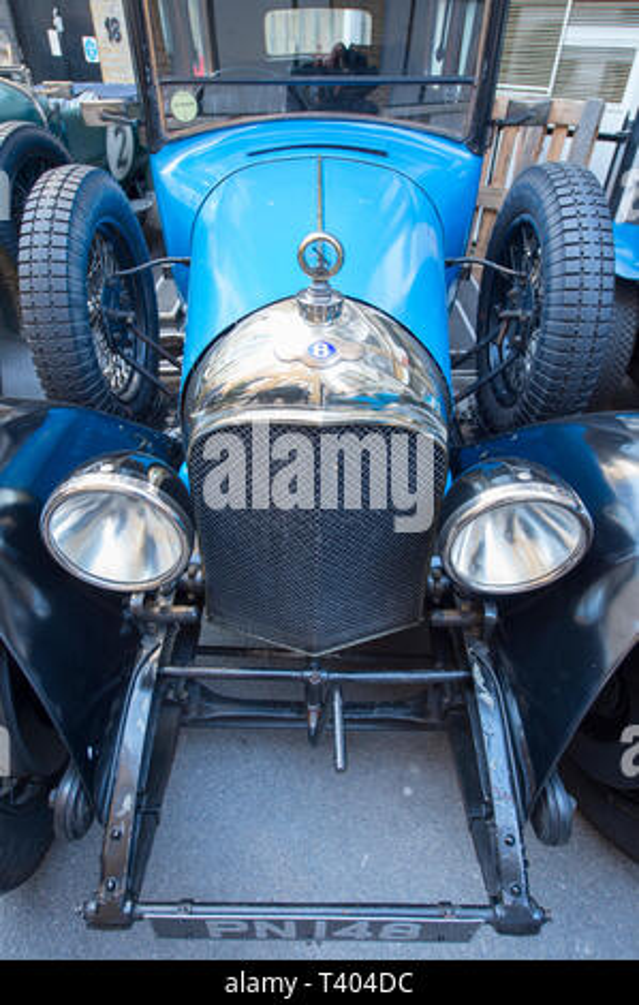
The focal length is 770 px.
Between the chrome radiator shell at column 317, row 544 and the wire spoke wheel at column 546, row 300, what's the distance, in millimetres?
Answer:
1082 mm
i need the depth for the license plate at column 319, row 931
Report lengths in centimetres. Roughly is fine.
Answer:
138 cm
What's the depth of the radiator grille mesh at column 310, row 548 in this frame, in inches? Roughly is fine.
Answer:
56 in
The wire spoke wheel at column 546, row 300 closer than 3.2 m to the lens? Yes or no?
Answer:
Yes
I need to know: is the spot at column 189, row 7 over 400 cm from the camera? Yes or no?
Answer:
No
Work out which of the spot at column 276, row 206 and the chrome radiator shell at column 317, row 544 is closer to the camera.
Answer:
The chrome radiator shell at column 317, row 544
